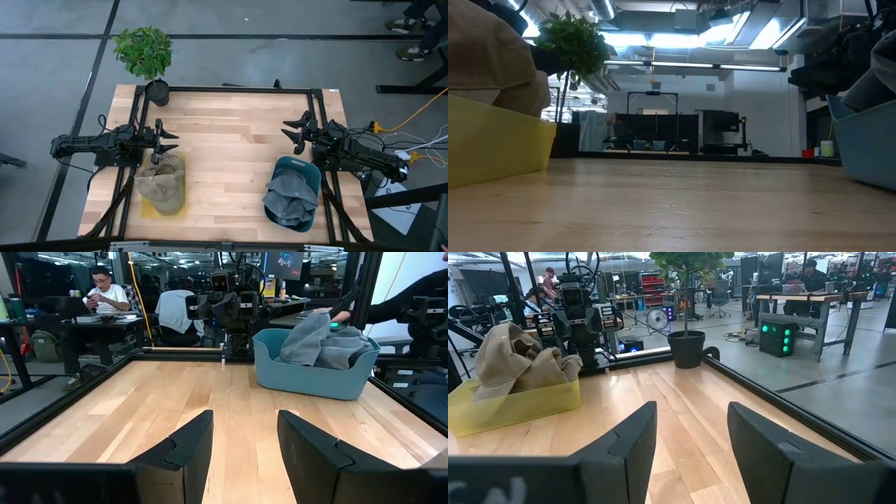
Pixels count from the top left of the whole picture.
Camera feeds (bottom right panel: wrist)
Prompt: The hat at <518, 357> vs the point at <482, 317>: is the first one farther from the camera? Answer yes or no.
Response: no

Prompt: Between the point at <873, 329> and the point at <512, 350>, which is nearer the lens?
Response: the point at <512, 350>

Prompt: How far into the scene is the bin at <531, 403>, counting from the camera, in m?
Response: 0.48 m

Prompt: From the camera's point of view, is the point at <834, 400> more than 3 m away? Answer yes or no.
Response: no

